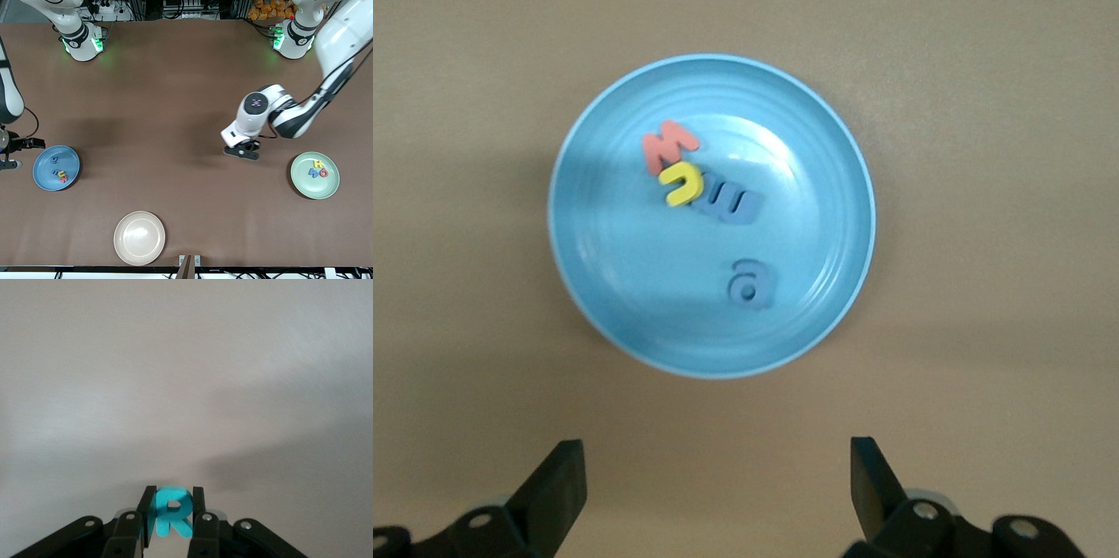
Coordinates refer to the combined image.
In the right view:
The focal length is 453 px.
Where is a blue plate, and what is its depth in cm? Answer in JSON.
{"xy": [631, 268], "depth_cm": 30.4}
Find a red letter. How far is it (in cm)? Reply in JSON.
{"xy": [667, 144], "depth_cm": 27.8}
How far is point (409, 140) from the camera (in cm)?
28.8
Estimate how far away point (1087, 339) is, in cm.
31.3
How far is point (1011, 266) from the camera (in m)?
0.300
